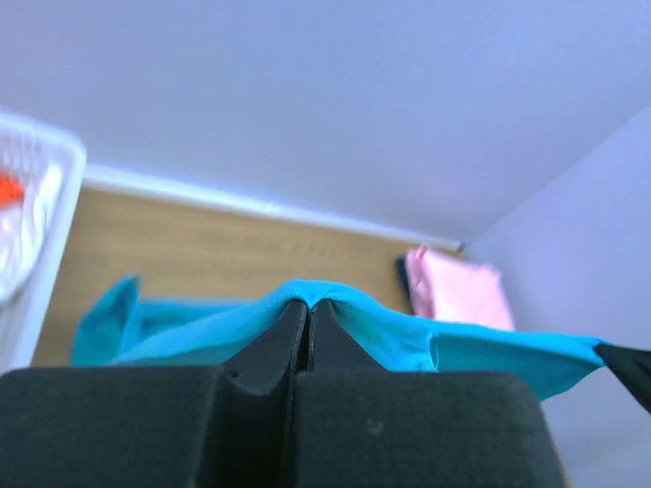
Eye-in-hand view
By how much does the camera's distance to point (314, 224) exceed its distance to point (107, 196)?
199mm.

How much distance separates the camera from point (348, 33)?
516mm.

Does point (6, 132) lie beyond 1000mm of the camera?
Nope.

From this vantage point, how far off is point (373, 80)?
584mm.

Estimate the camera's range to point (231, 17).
472mm.

